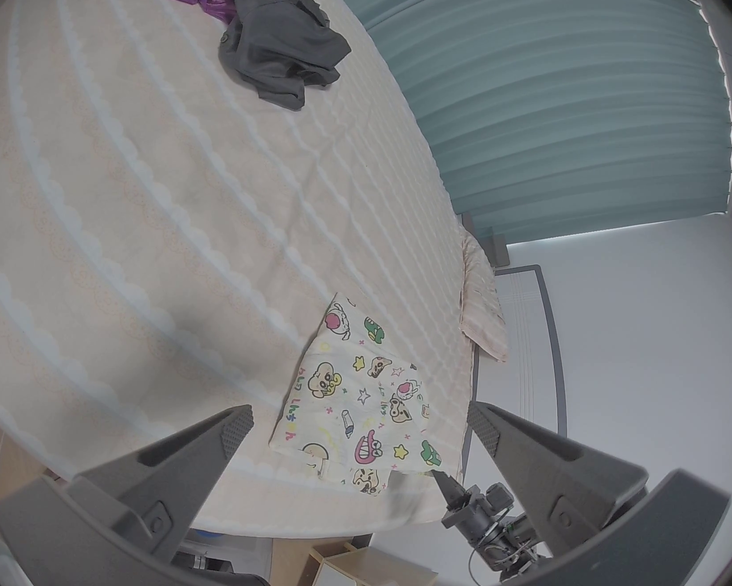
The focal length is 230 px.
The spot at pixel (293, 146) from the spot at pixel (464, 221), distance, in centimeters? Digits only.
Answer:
160.9
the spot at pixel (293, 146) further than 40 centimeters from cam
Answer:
nope
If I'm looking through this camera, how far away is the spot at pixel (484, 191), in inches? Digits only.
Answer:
56.0
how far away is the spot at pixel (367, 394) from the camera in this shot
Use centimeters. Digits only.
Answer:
31.4
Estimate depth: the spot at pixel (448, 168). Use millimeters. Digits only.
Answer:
1361
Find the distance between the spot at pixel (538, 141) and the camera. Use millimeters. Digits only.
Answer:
1020
